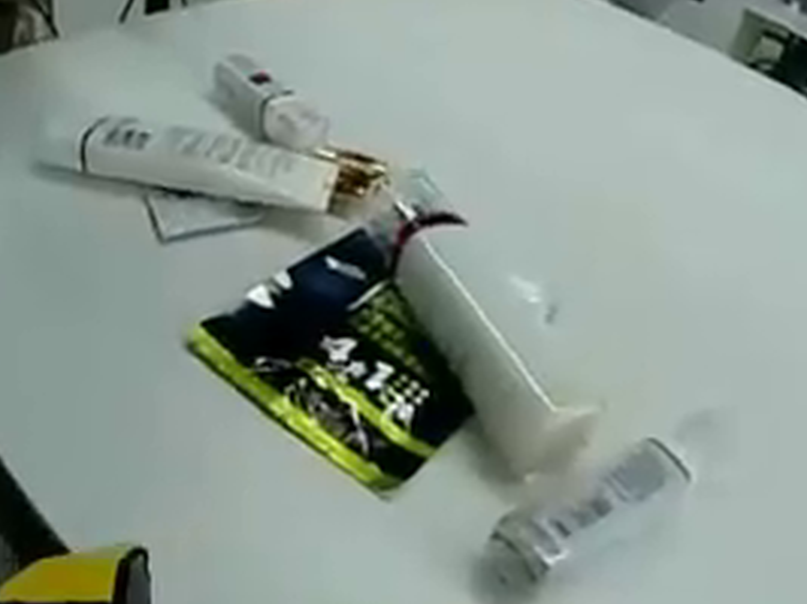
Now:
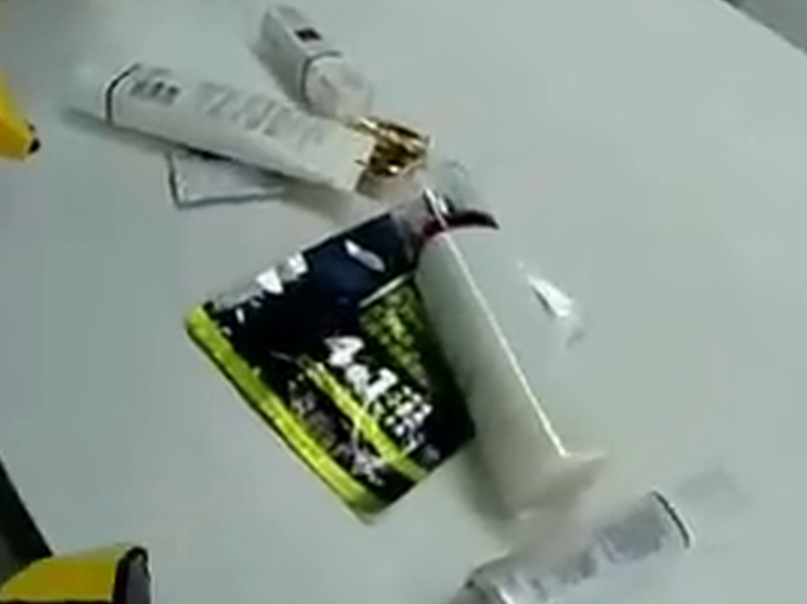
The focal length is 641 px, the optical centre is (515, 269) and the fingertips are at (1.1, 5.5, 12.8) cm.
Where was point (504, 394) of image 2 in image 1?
[496, 371]
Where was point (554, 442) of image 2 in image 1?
[547, 404]
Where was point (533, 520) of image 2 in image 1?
[538, 482]
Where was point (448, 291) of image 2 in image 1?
[430, 284]
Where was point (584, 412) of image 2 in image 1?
[573, 375]
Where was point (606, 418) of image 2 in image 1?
[594, 376]
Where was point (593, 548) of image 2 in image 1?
[603, 489]
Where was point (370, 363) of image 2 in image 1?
[365, 359]
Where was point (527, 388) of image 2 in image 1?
[517, 361]
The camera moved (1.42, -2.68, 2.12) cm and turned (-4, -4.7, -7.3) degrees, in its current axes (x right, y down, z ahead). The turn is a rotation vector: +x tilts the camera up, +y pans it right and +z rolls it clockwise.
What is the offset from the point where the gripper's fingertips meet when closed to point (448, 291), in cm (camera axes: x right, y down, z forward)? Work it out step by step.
Match in image 1: (430, 284)
Lens distortion: small
Corrected for the turn = (430, 284) rotated by (4, 4.7, 7.3) degrees = (484, 232)
Parallax in y = 232 - 291 = -59 px
Pixels from centre = 232 - 269 = -37 px
Depth = (focal length × move down - pixels from centre × move ahead) / parallax = (641 × (-2.68) - (-37) × 2.12) / (-59) = (-1717.88 - (-78.44)) / (-59) = -1639.44 / (-59) = 27.8 cm
Right of the camera = (x - centre x) × depth / focal length = (448 - 515) × 27.8 / 641 = -2.9 cm
Down from the camera = (y - centre y) × depth / focal length = (291 - 269) × 27.8 / 641 = 1.0 cm
From the fingertips = (right, down, depth) - fingertips = (-2.9, 1.0, 27.8) - (1.1, 5.5, 12.8) = (-4.0, -4.5, 15.0) cm
Would closing now pinch that exact spot? no
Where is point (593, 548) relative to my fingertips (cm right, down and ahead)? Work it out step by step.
Match in image 1: (603, 489)
Lens distortion: too large to triangulate
Estimated depth ≈ 20.5 cm
Right of the camera ≈ 2.7 cm
Down from the camera ≈ 9.6 cm
From the fingertips = (right, down, depth) - fingertips = (2.7, 9.6, 20.5) - (1.1, 5.5, 12.8) = (1.6, 4.1, 7.7) cm
Would closing now pinch that exact spot? no
